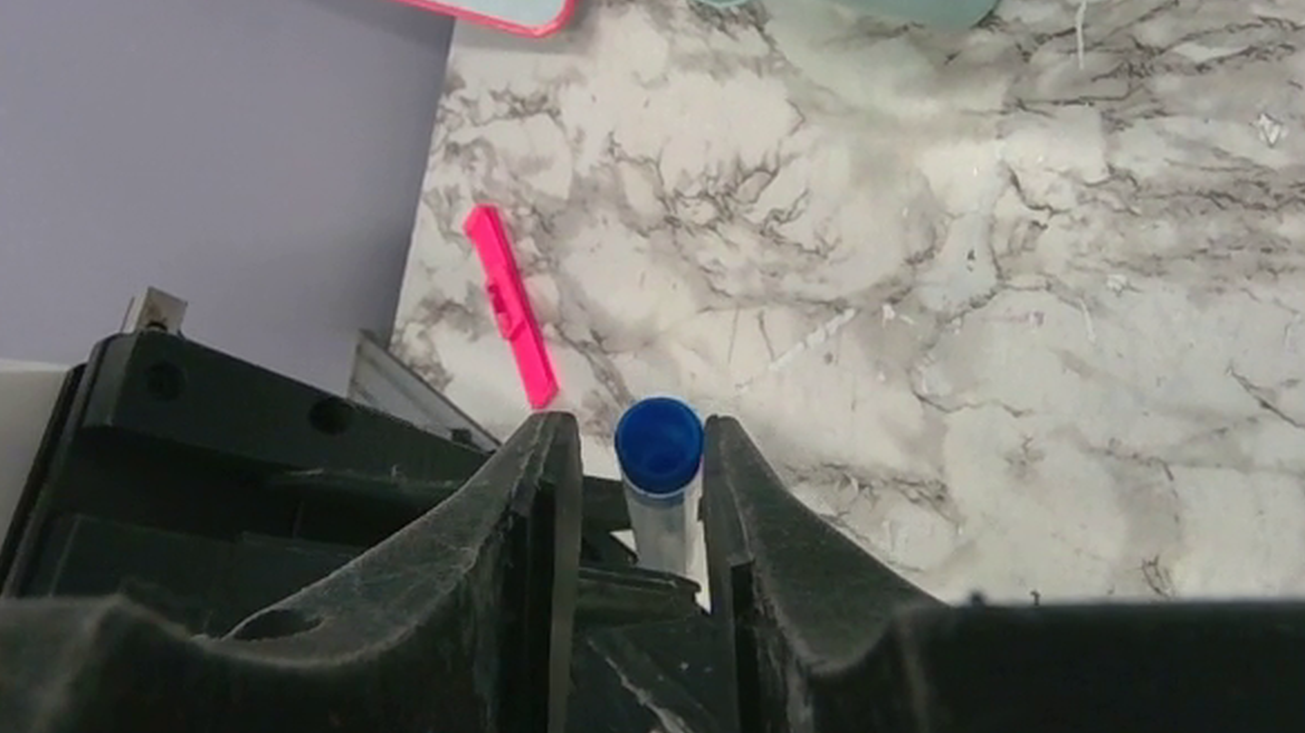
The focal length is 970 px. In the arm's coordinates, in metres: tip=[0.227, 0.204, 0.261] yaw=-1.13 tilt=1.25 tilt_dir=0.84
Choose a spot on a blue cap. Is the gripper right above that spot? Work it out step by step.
Blue cap: at (658, 430)
Going straight down, the gripper lands at: (1257, 461)
Error right in the image ≈ 0.000 m
Error up in the image ≈ 0.000 m
Image right, in the arm's axes = (cos(yaw), sin(yaw)) = (cos(-1.13), sin(-1.13)) = (0.427, -0.904)
Image up, in the arm's axes = (-sin(yaw), cos(yaw)) = (0.904, 0.427)
Move = error right × image right + error up × image up = 0.000 × (0.427, -0.904) + 0.000 × (0.904, 0.427) = (0.000, 0.000) m
New position = tip + move = (0.227, 0.204) + (0.000, 0.000) = (0.227, 0.204) m
Distance to move = √(0.000² + 0.000²) = 0.000 m
Lined up (within 0.02 m)? 0.000 < 0.02, so yes
